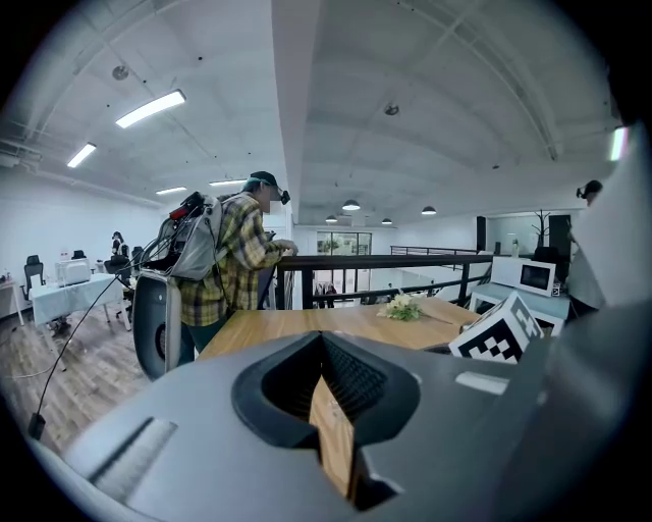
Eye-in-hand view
[request] Range to the spot at (424, 223)?
[reply] The spot at (424, 223) has a depth from the camera of 664 cm.
[request] From where this photo was taken, how far away is the spot at (422, 176)?
[reply] The picture puts the spot at (422, 176) at a depth of 446 cm.
[request] Estimate the distance from the camera to the spot at (392, 126).
[reply] The spot at (392, 126) sits 252 cm from the camera.
[request] is the spot at (284, 328) behind the spot at (291, 138) depth-wise
Yes or no?
[reply] no
[request] Please tell me the depth of the spot at (211, 307) as seen from the camera.
[reply] The depth at the spot at (211, 307) is 63 cm.
